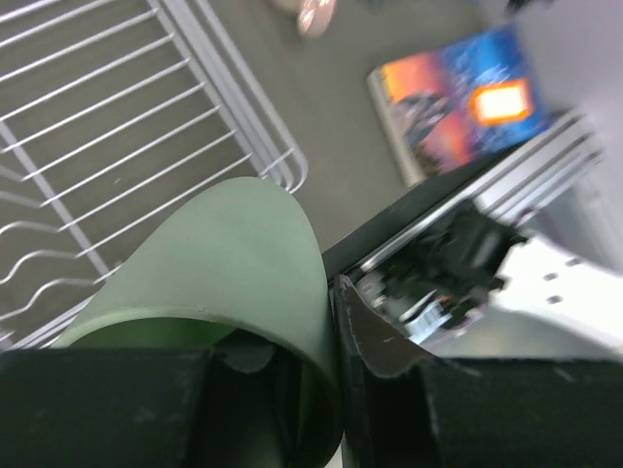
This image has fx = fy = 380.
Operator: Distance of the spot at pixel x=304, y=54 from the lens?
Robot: Around 0.449 m.
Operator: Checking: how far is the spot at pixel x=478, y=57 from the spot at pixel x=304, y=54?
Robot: Around 0.222 m.
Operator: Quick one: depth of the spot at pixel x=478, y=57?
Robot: Around 0.477 m.
